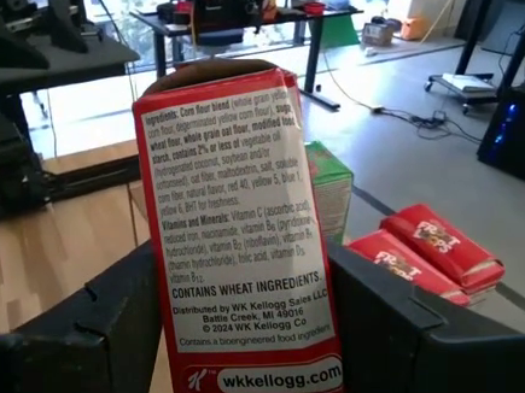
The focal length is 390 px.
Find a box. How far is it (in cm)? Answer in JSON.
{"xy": [251, 365], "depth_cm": 8.3}
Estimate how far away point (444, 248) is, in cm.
26.9
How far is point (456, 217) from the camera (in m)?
2.051
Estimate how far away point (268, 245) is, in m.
0.082
